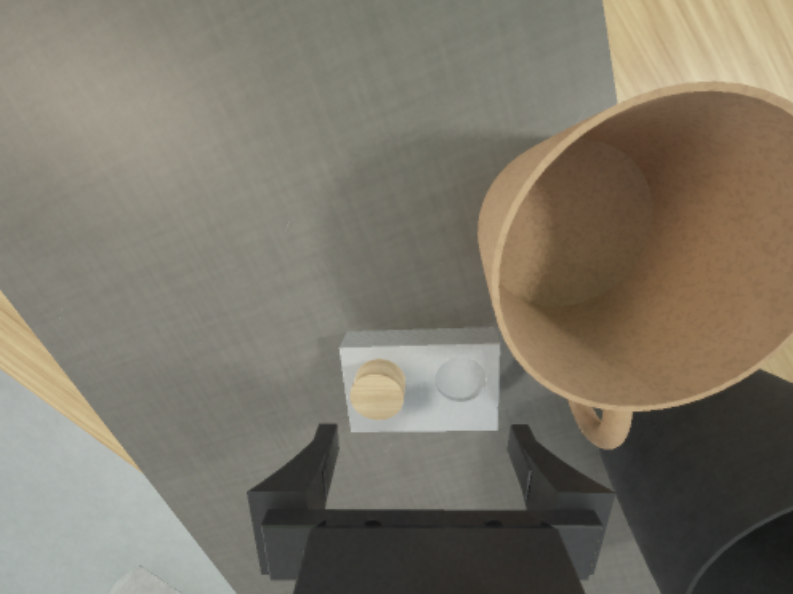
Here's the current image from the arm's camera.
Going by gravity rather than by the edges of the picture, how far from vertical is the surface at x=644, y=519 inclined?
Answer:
4°.
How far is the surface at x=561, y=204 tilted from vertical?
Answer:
90°.
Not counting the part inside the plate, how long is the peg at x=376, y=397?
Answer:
1.6 centimeters.
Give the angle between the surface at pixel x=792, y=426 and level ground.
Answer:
87°.
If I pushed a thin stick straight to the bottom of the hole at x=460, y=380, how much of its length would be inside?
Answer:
0.4 centimeters.
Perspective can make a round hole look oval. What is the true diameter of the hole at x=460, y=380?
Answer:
2.8 centimeters.
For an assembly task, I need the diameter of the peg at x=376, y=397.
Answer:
2.8 centimeters.
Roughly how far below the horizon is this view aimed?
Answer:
69°.
